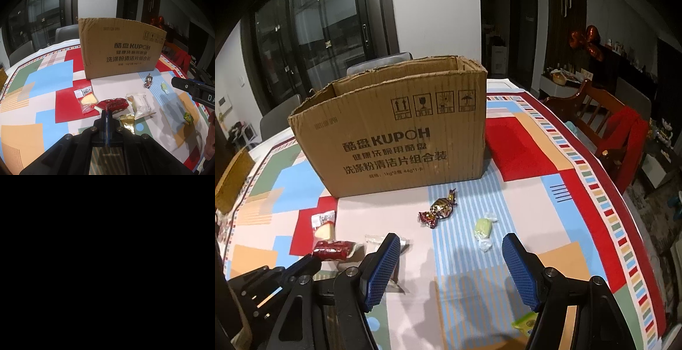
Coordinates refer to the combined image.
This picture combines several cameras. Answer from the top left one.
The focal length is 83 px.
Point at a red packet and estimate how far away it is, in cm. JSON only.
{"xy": [113, 106], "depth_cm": 12.8}
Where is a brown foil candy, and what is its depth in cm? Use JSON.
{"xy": [148, 80], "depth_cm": 20.6}
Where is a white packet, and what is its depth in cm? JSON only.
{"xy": [141, 105], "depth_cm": 14.5}
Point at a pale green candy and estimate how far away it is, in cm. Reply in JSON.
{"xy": [164, 88], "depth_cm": 20.2}
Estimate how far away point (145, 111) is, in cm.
13.7
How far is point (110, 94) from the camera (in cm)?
19.0
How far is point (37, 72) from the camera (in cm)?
24.4
